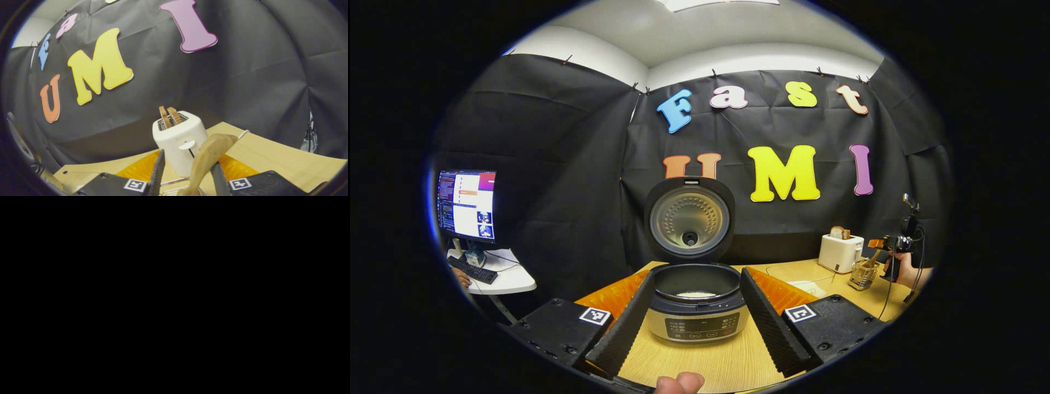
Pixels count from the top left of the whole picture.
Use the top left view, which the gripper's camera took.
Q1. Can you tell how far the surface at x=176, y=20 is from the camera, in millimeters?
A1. It's about 434 mm away.

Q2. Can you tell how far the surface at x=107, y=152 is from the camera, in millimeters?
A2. It's about 527 mm away.

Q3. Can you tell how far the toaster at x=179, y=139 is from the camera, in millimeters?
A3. It's about 253 mm away.

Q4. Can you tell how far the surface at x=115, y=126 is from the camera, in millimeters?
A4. It's about 500 mm away.

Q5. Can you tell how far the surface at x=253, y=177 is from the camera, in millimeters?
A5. It's about 58 mm away.

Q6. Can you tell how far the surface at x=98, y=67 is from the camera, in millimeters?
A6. It's about 481 mm away.

